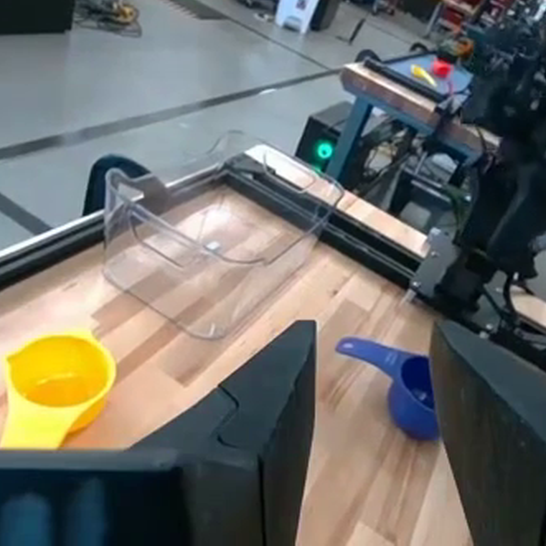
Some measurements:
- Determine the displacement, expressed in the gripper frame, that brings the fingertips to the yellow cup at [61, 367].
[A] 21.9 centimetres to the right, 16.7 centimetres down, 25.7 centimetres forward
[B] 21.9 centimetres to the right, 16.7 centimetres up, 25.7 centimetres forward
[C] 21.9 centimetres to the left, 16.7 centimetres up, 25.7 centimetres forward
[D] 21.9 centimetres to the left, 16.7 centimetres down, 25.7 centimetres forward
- [D] 21.9 centimetres to the left, 16.7 centimetres down, 25.7 centimetres forward
